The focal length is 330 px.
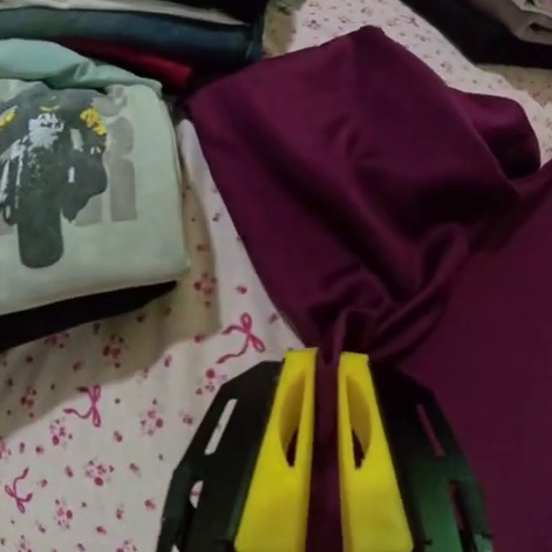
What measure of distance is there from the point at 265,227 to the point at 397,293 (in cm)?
10.1

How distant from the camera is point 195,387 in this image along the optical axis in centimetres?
20.1

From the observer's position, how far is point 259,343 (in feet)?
0.696

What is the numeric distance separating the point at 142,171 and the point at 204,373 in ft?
0.414

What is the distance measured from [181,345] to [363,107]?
21.8cm

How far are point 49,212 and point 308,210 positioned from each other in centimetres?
15.9

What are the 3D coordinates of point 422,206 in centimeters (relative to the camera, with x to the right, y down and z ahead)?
(9.8, -5.1, 21.2)

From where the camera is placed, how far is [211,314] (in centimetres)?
22.0

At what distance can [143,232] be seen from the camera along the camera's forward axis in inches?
6.66

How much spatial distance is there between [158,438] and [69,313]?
0.096 metres

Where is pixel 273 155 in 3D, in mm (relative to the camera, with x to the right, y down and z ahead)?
(-3, -87, 234)

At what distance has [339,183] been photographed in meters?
0.215

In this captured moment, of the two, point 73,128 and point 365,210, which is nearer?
point 73,128

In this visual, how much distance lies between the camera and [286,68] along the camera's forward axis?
255 millimetres

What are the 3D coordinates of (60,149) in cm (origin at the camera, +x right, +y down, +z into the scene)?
(-11.8, -7.4, 15.8)

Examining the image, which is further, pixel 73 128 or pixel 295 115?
pixel 295 115

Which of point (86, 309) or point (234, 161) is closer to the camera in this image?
point (86, 309)

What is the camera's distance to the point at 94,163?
0.165 meters

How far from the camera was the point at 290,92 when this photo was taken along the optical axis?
9.65 inches

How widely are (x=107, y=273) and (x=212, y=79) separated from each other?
197 millimetres

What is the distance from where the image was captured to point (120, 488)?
179 mm
